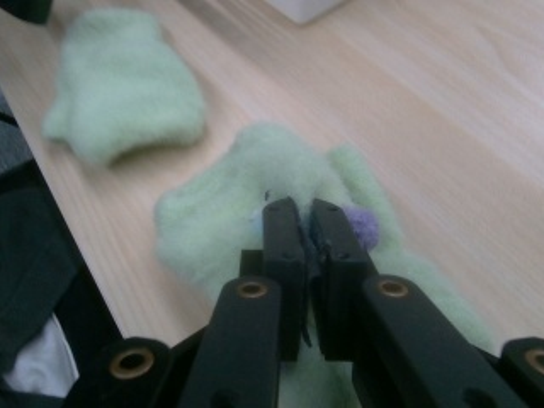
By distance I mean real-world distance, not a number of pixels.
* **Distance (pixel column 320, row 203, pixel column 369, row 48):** 16 cm
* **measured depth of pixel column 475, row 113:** 20 cm
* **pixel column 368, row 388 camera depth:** 7 cm
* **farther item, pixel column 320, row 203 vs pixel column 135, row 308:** pixel column 135, row 308
